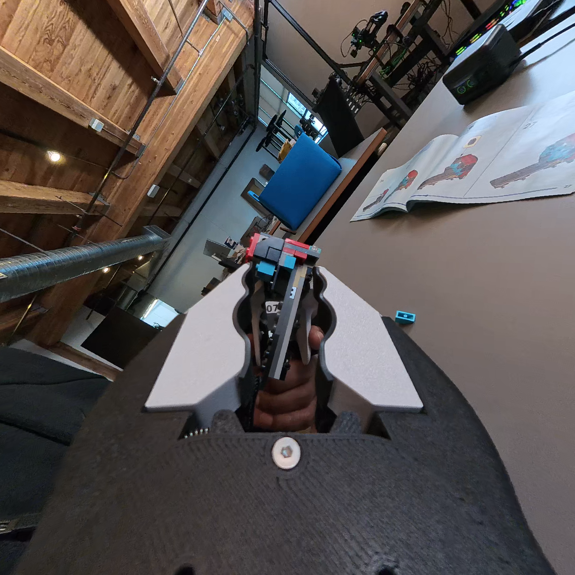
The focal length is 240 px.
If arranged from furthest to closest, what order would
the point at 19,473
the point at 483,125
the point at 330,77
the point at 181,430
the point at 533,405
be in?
the point at 330,77, the point at 483,125, the point at 19,473, the point at 533,405, the point at 181,430

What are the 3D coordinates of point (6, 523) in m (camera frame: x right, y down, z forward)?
(-0.176, 0.147, 0.151)

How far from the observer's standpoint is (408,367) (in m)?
0.074

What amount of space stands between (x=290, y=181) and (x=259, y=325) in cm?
118.0

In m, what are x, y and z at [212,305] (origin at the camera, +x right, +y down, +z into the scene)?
(-0.030, 0.007, 0.097)

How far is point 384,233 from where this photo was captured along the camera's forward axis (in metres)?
0.376

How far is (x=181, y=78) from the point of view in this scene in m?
3.904

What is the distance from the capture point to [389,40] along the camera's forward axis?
6.918 ft

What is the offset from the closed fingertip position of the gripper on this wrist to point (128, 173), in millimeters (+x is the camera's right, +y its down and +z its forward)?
(-2747, -1962, 4020)

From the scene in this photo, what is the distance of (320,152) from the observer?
119.1 cm

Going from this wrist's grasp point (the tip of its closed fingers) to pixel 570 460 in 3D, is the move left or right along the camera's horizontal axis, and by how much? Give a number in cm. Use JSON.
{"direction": "right", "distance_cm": 12.9}

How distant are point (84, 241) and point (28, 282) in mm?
1851

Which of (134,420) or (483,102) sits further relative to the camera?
(483,102)

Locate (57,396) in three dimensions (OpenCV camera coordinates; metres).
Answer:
(-0.232, 0.109, 0.243)

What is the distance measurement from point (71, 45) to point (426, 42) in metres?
3.504

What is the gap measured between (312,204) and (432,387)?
129.7 cm

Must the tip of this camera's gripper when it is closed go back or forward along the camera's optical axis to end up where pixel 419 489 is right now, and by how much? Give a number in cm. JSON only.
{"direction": "back", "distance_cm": 10.7}

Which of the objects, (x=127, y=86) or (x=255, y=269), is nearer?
(x=255, y=269)

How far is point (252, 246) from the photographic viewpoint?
0.153m

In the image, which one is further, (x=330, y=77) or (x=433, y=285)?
(x=330, y=77)

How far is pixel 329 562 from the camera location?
0.038 meters

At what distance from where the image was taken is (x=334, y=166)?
1.220 metres

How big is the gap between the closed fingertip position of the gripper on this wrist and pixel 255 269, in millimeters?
19

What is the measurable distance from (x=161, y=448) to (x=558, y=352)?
194 millimetres

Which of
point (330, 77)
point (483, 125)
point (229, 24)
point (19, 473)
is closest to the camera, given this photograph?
point (19, 473)

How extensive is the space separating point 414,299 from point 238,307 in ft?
0.683

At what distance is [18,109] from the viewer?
241.6 cm
